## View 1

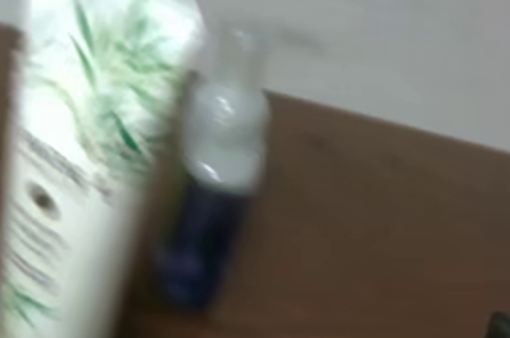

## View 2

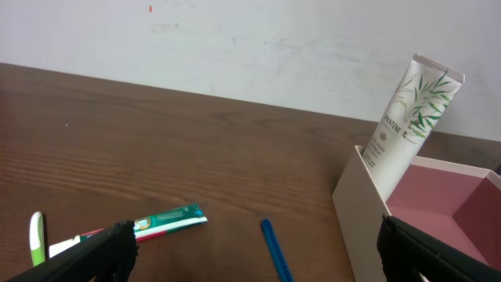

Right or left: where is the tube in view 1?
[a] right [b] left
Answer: b
